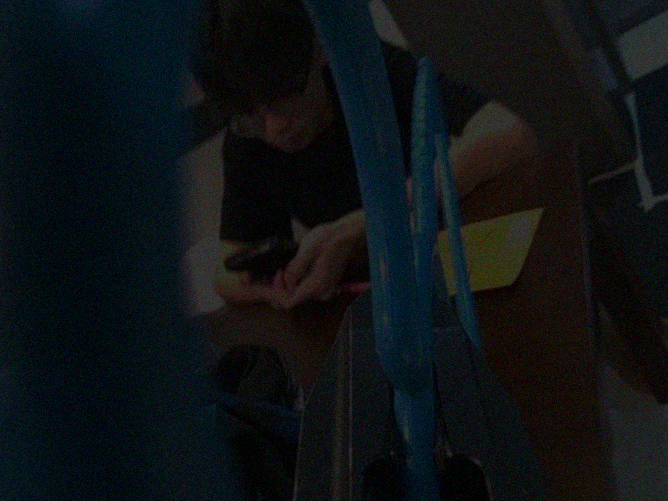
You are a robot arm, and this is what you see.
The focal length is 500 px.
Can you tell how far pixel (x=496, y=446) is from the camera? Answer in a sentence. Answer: The camera is separated from pixel (x=496, y=446) by 2.6 in.
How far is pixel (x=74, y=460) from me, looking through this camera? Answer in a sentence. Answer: The camera's distance to pixel (x=74, y=460) comes out to 3.5 in.
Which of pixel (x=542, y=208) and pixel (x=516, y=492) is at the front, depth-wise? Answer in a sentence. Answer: Of pixel (x=542, y=208) and pixel (x=516, y=492), the one in front from the camera's view is pixel (x=516, y=492).
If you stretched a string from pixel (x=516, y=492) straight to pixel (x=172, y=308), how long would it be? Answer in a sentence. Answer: The distance from pixel (x=516, y=492) to pixel (x=172, y=308) is 1.9 in.
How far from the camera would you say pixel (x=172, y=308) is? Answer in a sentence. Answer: Along the camera's viewing axis, pixel (x=172, y=308) is 2.7 in out.
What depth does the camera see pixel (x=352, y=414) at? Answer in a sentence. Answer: The estimated depth of pixel (x=352, y=414) from the camera is 2.8 in.
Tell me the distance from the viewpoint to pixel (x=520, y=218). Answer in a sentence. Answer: From the viewpoint of this photo, pixel (x=520, y=218) is 19.5 in away.
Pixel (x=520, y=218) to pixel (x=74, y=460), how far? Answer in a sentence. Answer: Pixel (x=520, y=218) and pixel (x=74, y=460) sit about 18.5 in from each other.
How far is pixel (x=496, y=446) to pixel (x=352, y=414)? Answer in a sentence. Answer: The distance separating pixel (x=496, y=446) and pixel (x=352, y=414) is roughly 0.8 in.
